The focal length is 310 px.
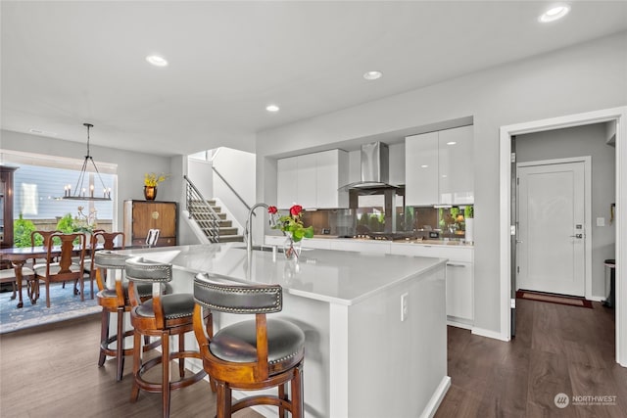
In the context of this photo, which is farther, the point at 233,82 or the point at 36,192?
the point at 36,192

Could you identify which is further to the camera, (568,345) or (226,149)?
(226,149)

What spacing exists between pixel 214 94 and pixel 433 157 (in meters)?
2.81

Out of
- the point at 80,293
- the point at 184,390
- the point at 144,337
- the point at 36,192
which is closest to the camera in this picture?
the point at 184,390

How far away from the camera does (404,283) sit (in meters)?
1.56

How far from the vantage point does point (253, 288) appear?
1.18 meters

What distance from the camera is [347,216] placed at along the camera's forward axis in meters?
5.12

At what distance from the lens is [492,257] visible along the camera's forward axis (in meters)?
3.10

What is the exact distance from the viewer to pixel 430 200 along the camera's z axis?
3842 mm

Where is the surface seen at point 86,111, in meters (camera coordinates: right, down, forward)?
(-3.18, -1.37, 4.32)

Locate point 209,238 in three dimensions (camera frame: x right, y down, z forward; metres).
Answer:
(-2.31, 0.65, 6.84)

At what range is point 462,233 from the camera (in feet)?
13.2

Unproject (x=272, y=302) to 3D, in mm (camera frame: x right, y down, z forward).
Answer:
(-156, 360, 1183)

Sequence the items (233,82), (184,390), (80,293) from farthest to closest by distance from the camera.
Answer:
(80,293)
(233,82)
(184,390)

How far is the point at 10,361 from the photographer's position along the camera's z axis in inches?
99.7

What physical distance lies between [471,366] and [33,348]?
3.82 m

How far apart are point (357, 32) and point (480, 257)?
2460mm

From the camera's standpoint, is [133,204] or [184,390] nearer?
[184,390]

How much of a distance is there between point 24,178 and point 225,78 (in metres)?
5.07

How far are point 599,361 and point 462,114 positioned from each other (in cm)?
250

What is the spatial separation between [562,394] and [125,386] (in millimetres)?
2992

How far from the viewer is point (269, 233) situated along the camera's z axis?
5.39 metres

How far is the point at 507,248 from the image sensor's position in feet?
9.91
